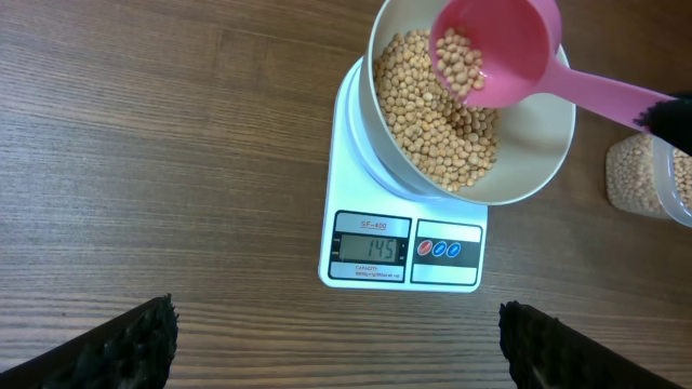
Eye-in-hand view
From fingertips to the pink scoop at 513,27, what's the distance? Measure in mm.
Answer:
193 millimetres.
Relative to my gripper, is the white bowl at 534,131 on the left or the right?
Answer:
Right.
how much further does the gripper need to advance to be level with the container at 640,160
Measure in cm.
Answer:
26.4 centimetres.
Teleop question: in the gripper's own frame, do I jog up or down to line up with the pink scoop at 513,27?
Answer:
Up.
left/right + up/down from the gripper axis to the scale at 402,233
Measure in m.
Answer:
Right: 0.046 metres, down: 0.088 metres.
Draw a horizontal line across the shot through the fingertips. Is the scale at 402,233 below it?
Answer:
No.
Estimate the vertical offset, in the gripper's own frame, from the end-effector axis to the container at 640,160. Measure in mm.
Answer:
Down: 52 millimetres.
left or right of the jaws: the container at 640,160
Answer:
Right.
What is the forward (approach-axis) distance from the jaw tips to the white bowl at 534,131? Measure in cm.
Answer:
20.6 centimetres.
